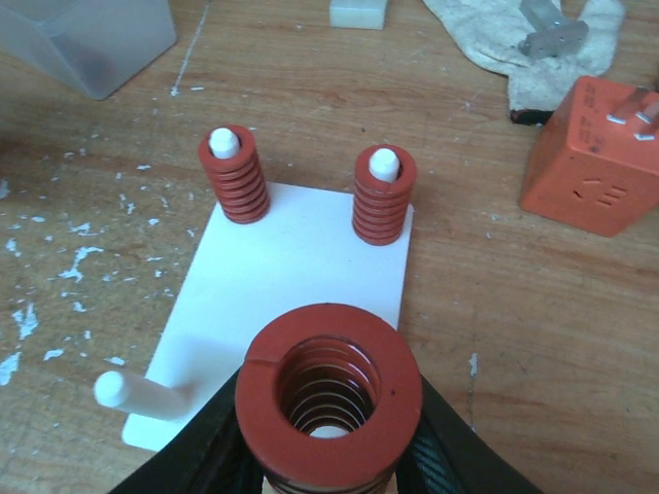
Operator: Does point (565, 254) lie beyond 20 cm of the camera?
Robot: Yes.
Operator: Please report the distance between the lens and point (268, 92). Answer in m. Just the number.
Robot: 0.318
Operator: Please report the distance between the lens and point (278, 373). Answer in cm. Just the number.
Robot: 6.4
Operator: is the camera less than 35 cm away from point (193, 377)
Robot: Yes.
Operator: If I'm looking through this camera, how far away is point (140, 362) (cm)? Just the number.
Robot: 21.9
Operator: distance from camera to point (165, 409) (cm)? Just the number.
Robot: 16.9
